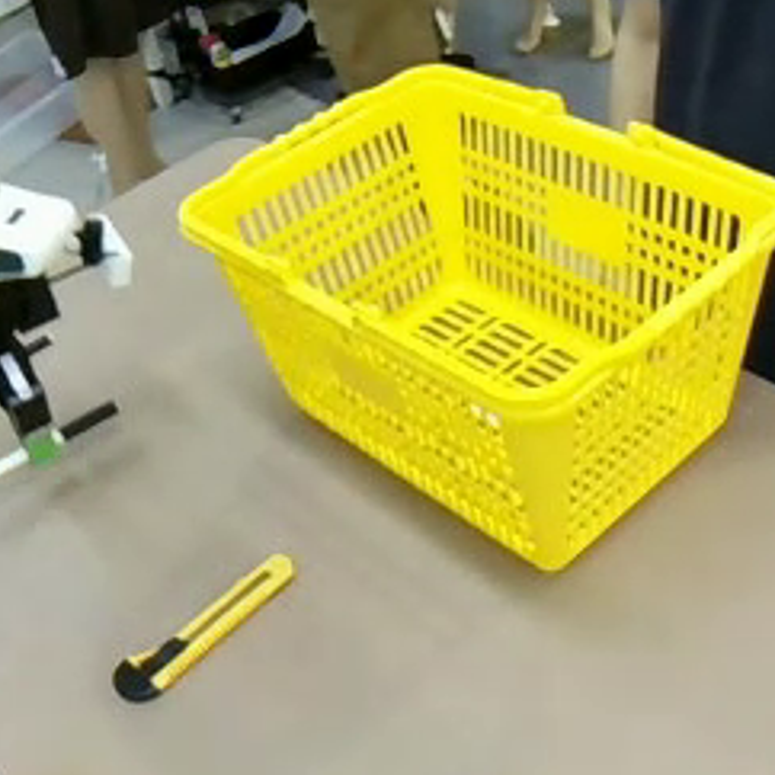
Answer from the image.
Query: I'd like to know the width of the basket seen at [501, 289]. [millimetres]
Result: 371
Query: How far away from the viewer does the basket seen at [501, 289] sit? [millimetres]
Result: 930
